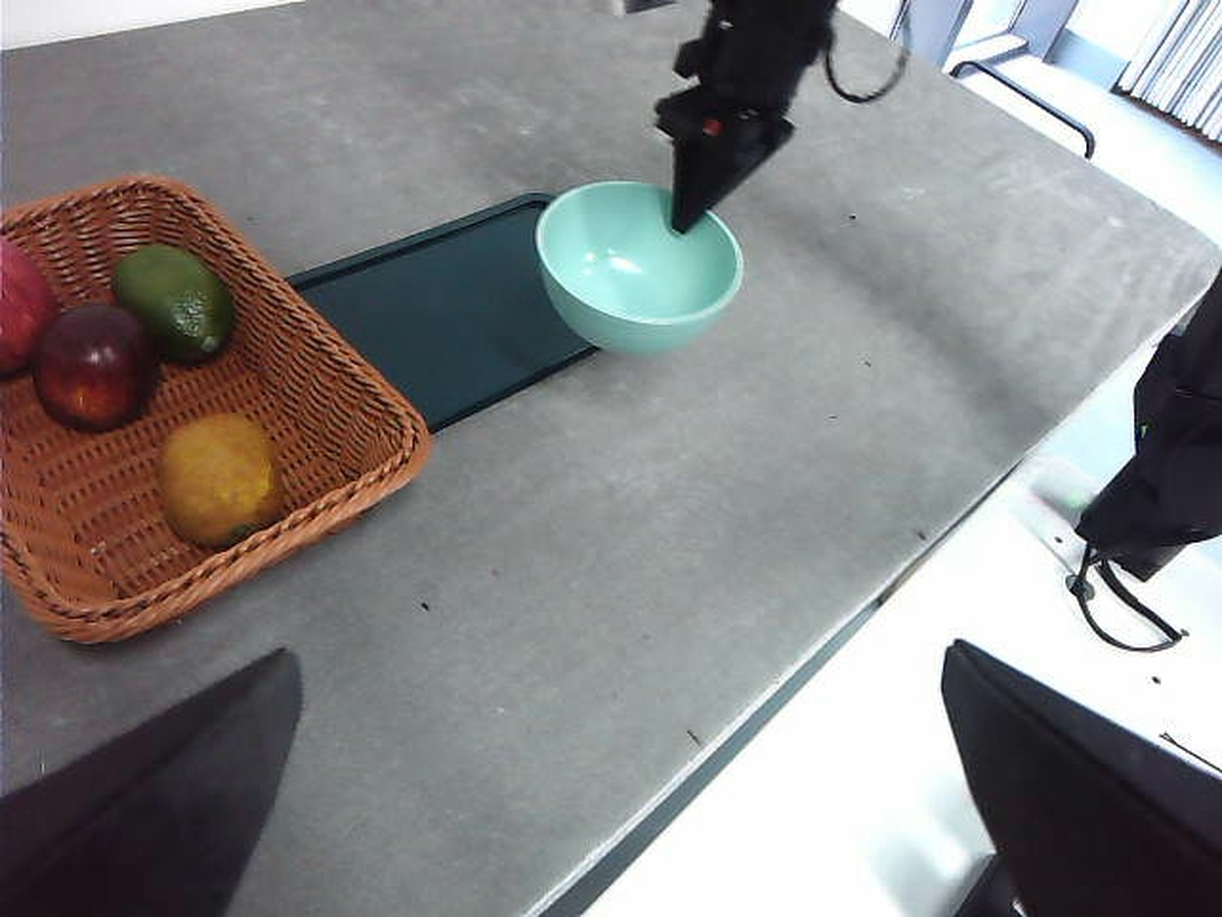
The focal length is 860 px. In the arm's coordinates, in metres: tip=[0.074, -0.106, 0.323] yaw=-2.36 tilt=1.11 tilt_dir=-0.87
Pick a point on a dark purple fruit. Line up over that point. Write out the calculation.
Dark purple fruit: pixel (94, 367)
Spot straight below the gripper: below the image
Gap right in the image ≈ -0.242 m
Gap up in the image ≈ 0.281 m
Image right, in the arm's axes = (cos(yaw), sin(yaw)) = (cos(-2.36), sin(-2.36)) = (-0.710, -0.704)
Image up, in the arm's axes = (-sin(yaw), cos(yaw)) = (0.704, -0.710)
Move = gap right * image right + gap up * image up = -0.242 * (-0.710, -0.704) + 0.281 * (0.704, -0.710) = (0.370, -0.029) m
Goal = tip + move = (0.074, -0.106) + (0.370, -0.029) = (0.444, -0.135) m
Length of the move = sqrt(0.370^2 + (-0.029)^2) = 0.371 m
Already lined up (within 0.02 m)? 0.371 >= 0.02, so no
